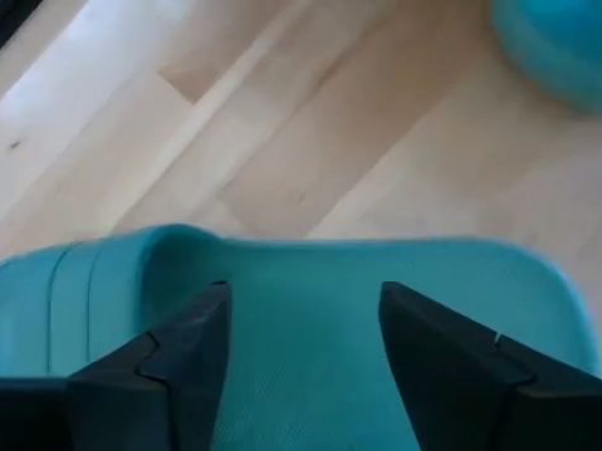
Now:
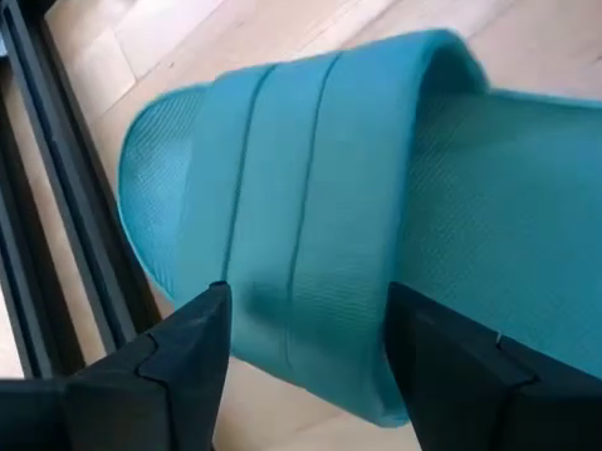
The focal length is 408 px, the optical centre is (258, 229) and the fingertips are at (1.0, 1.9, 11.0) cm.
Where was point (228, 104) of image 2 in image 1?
[36, 283]
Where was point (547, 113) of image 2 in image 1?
[261, 255]
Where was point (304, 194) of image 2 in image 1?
[87, 340]
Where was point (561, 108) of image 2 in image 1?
[271, 251]
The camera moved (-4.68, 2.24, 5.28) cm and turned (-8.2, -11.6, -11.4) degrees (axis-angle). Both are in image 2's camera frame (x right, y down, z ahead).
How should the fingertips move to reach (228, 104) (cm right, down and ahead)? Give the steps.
Match in image 1: (36, 283)
Lens distortion: small
Without the rotation = (36, 283) rotated by (8.2, 11.6, 11.4) degrees = (133, 189)
Disparity in x = 133 - 228 = -95 px
Pixels from centre = 133 - 258 = -125 px
Depth = (focal length * move right - pixels from centre * move ahead) / disparity = (408 * (-4.68) - (-125) * 5.28) / (-95) = (-1909.44 - (-660)) / (-95) = -1249.44 / (-95) = 13.2 cm
Right of the camera = (x - centre x) * depth / focal length = (228 - 258) * 13.2 / 408 = -1.0 cm
Down from the camera = (y - centre y) * depth / focal length = (104 - 229) * 13.2 / 408 = -4.0 cm
Offset = (right, down, depth) - fingertips = (-1.0, -4.0, 13.2) - (1.0, 1.9, 11.0) = (-2.0, -5.9, 2.2) cm
Would closing now pinch that exact spot? no
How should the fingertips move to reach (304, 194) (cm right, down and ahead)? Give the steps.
Match in image 1: (87, 340)
Lens distortion: small
Without the rotation = (87, 340) rotated by (8.2, 11.6, 11.4) degrees = (169, 250)
Disparity in x = 169 - 304 = -135 px
Pixels from centre = 169 - 258 = -89 px
Depth = (focal length * move right - pixels from centre * move ahead) / disparity = (408 * (-4.68) - (-89) * 5.28) / (-135) = (-1909.44 - (-469.92)) / (-135) = -1439.52 / (-135) = 10.7 cm
Right of the camera = (x - centre x) * depth / focal length = (304 - 258) * 10.7 / 408 = 1.2 cm
Down from the camera = (y - centre y) * depth / focal length = (194 - 229) * 10.7 / 408 = -0.9 cm
Offset = (right, down, depth) - fingertips = (1.2, -0.9, 10.7) - (1.0, 1.9, 11.0) = (0.2, -2.8, -0.3) cm
Would closing now pinch that exact spot? no
